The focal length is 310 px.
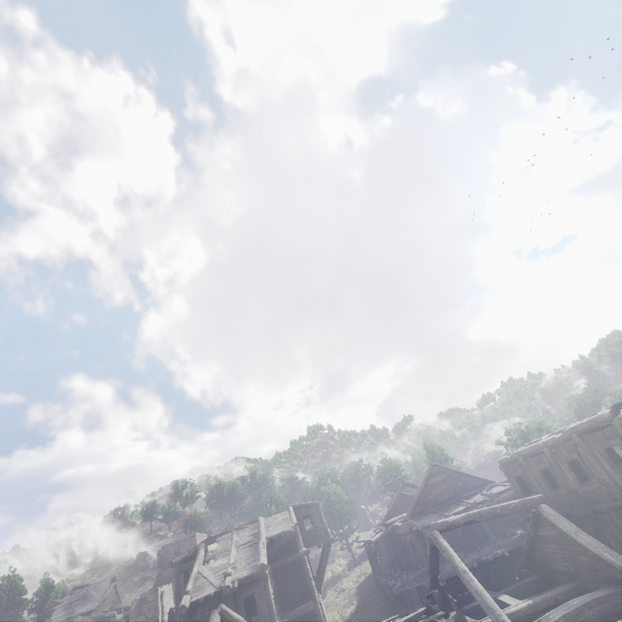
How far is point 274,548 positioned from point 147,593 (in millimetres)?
19115

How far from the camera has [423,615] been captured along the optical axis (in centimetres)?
1486

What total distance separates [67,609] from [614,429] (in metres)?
54.1

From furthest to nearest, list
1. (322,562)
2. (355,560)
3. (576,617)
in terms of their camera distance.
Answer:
(355,560), (322,562), (576,617)

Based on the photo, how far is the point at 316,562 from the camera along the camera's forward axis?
46.8m

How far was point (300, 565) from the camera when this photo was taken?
76.4 feet

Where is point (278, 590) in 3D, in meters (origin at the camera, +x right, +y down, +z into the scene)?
(-2.30, 19.78, 22.02)

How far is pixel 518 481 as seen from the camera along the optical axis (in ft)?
58.9

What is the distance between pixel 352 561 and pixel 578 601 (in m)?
36.9

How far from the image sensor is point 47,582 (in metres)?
59.2

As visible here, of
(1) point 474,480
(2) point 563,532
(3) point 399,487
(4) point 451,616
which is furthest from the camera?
(3) point 399,487

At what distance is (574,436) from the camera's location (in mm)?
13672

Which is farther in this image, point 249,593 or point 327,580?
point 327,580

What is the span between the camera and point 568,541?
1217cm

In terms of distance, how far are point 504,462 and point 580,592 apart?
23.3 ft

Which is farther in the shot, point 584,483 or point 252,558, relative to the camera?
point 252,558

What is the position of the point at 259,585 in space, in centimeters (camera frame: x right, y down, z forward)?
(-319, 1684, 1908)

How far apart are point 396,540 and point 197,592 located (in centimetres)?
1795

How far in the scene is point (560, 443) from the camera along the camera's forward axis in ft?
47.7

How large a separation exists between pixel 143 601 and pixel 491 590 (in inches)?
1275

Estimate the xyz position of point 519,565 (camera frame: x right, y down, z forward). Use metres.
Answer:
(10.10, 12.32, 15.07)

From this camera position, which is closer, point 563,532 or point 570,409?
point 563,532

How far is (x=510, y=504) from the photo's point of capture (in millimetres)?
13523
